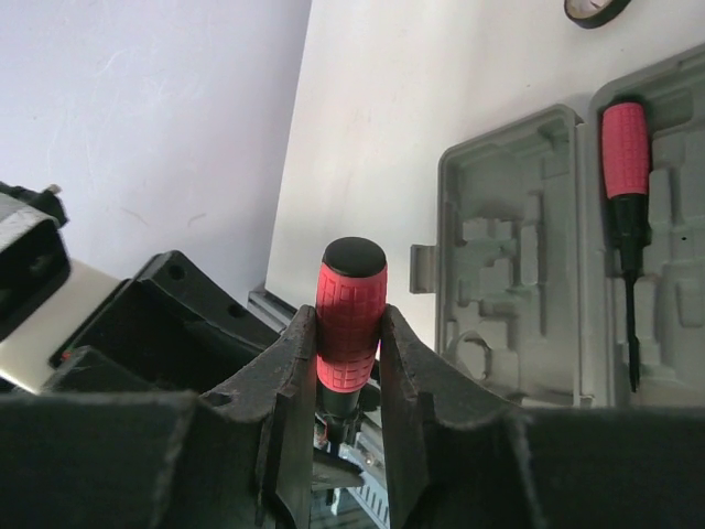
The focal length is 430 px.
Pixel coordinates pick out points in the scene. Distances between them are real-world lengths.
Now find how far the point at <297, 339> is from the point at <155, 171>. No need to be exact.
67 cm
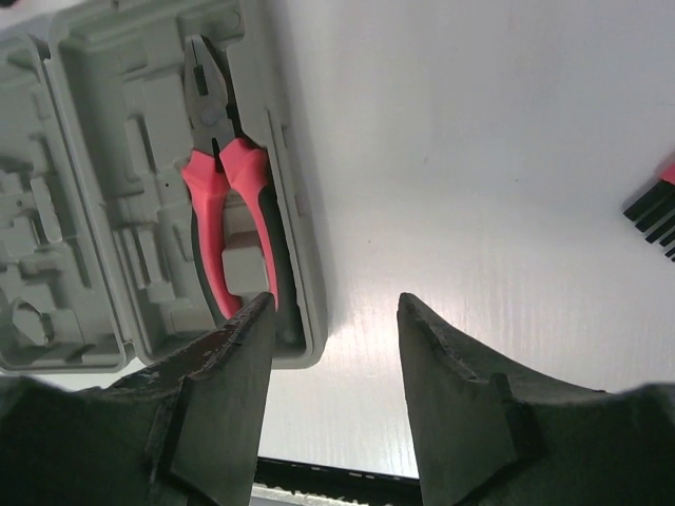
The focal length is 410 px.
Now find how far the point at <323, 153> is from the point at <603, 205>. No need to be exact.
13 cm
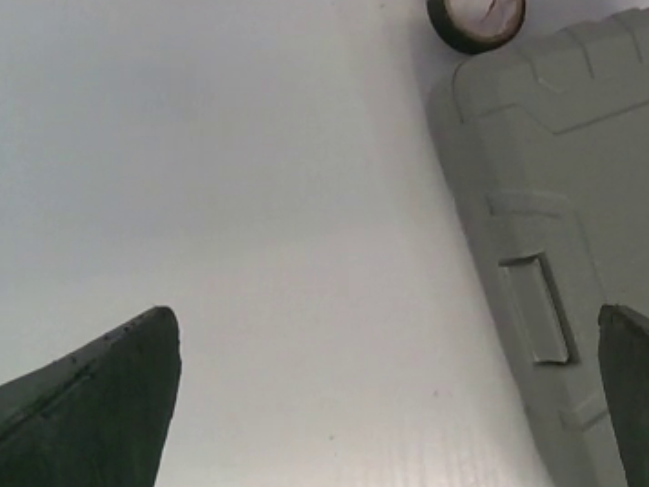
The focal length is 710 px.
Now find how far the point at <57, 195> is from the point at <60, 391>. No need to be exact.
16 cm
